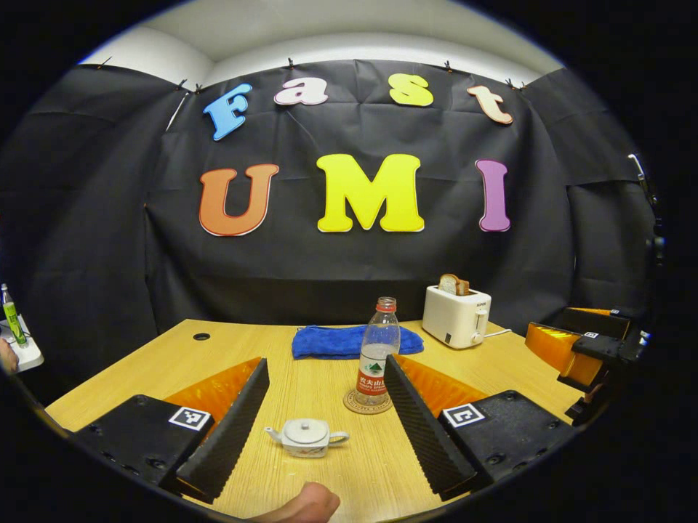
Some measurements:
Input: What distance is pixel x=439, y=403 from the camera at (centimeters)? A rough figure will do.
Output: approximately 8cm
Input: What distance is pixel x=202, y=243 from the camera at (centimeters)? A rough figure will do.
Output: approximately 69cm
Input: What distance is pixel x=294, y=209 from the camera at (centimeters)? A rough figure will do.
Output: approximately 71cm
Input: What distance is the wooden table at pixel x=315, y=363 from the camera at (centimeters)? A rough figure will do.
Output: approximately 49cm
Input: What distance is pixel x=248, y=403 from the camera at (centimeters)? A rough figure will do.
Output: approximately 9cm
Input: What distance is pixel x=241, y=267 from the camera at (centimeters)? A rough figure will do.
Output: approximately 70cm
